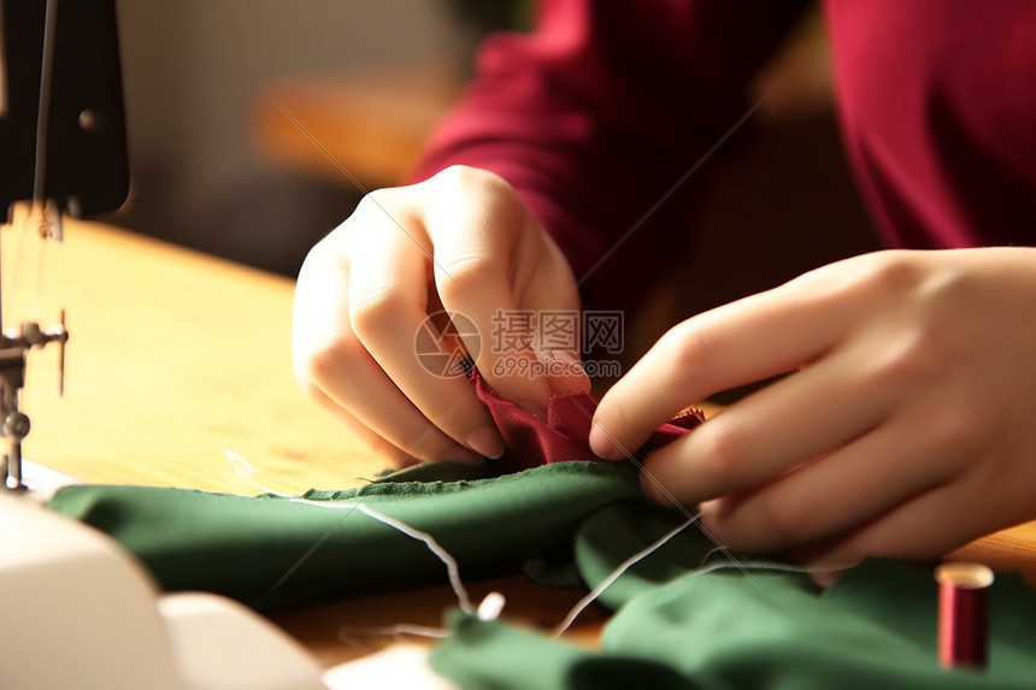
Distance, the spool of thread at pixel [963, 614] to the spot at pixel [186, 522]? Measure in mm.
Somewhere around 277 mm.
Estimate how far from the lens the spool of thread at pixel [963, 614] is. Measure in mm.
About 556 mm.
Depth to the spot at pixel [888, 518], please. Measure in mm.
It's about 692 mm away.
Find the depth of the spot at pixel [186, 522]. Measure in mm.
663 mm from the camera.
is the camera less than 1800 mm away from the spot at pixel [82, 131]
yes
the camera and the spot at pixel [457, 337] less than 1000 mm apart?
yes
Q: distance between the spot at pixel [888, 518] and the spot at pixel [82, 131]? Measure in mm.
Approximately 381 mm.
